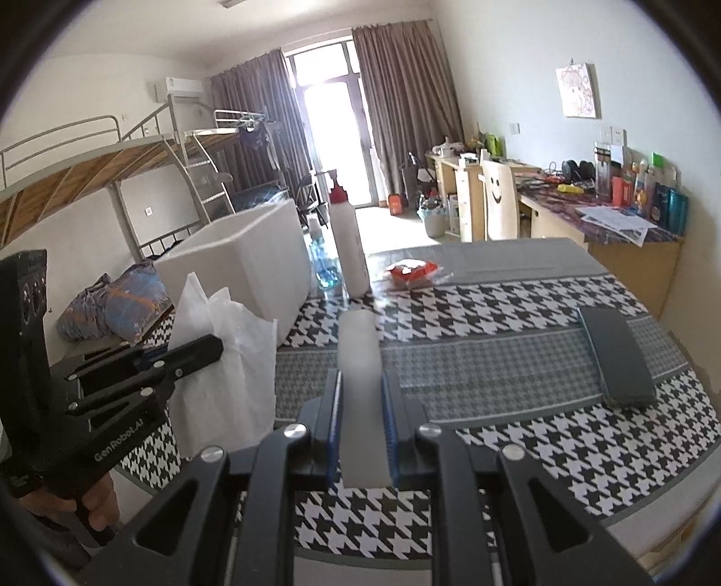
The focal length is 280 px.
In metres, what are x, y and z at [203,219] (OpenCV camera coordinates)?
(-1.105, -0.611, 1.633)

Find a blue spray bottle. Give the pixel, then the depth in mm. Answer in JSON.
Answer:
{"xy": [325, 266], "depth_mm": 458}

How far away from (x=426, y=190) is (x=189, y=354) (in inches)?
126.69

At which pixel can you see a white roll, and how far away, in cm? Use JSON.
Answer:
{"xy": [361, 370], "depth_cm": 12.4}

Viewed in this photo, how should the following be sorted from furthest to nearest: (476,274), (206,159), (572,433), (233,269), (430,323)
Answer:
(206,159), (476,274), (430,323), (233,269), (572,433)

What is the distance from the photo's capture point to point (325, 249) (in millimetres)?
442

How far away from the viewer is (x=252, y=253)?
11.85 inches

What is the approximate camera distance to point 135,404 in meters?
0.088

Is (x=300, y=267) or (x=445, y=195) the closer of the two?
(x=300, y=267)

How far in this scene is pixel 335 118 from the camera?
10.362 feet

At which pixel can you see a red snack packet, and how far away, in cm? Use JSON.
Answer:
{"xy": [412, 271], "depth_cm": 41.9}

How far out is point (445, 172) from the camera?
2276mm

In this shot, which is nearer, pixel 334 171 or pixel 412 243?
pixel 334 171

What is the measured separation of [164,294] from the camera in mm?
1220

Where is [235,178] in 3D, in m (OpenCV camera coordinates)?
(-1.883, -1.929, 3.505)

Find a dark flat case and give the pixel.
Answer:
[615, 356]

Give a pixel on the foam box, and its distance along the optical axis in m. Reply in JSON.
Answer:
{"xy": [253, 266], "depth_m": 0.304}

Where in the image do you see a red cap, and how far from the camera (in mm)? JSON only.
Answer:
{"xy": [339, 194], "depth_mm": 364}

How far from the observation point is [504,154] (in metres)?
1.929

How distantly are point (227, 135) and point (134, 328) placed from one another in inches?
87.37

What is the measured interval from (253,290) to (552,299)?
1.326 feet

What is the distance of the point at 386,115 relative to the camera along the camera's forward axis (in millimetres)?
2939

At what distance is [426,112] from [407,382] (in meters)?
3.769
